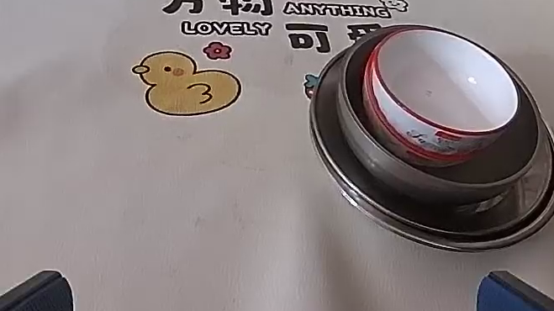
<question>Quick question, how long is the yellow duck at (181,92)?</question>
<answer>Physically, the yellow duck at (181,92) is about 70 mm in length.</answer>
